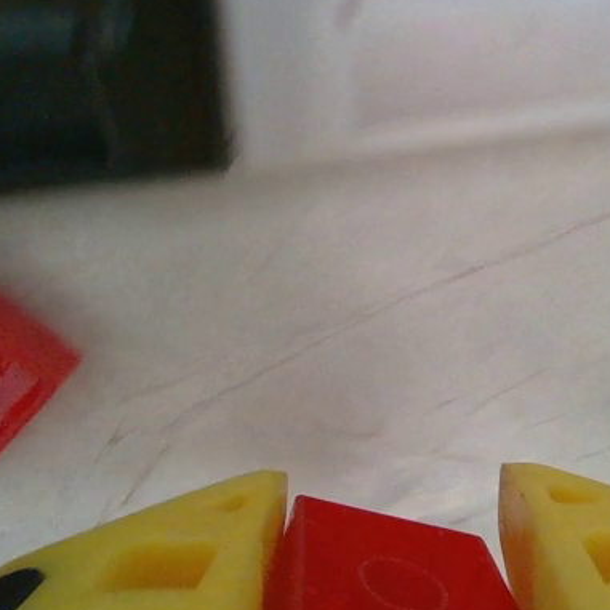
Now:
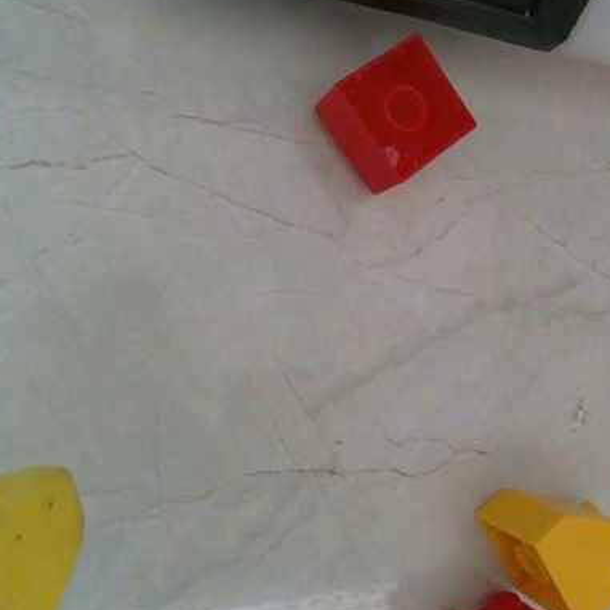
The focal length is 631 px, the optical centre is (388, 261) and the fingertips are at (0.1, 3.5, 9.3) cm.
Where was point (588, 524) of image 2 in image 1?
out of view
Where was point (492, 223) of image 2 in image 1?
[222, 449]
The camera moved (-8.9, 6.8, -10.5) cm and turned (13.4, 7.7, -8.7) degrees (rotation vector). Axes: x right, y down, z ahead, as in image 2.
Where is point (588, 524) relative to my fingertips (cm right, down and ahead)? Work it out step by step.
In image 1: out of view, so can't triangulate
Depth by eye: about 17.6 cm
Right of the camera = (x - centre x) * depth / focal length = (588 - 388) * 17.6 / 631 = 5.6 cm
Down from the camera = (y - centre y) * depth / focal length = (524 - 261) * 17.6 / 631 = 7.3 cm
Offset = (right, down, depth) - fingertips = (5.6, 7.3, 17.6) - (0.1, 3.5, 9.3) = (5.5, 3.8, 8.3) cm
Between the fingers? no
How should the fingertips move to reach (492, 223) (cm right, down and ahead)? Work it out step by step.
In image 1: (222, 449)
Lens distortion: small
Without the rotation = (222, 449) rotated by (-13.4, -7.7, 8.7) degrees = (61, 600)
Disparity in x = 61 - 492 = -431 px
Pixels from centre = 61 - 388 = -327 px
Depth = (focal length * move right - pixels from centre * move ahead) / disparity = (631 * (-8.9) - (-327) * (-10.5)) / (-431) = (-5615.9 - 3433.5) / (-431) = -9049.4 / (-431) = 21.0 cm
Right of the camera = (x - centre x) * depth / focal length = (492 - 388) * 21.0 / 631 = 3.5 cm
Down from the camera = (y - centre y) * depth / focal length = (223 - 261) * 21.0 / 631 = -1.3 cm
Offset = (right, down, depth) - fingertips = (3.5, -1.3, 21.0) - (0.1, 3.5, 9.3) = (3.4, -4.8, 11.7) cm
Between the fingers? no
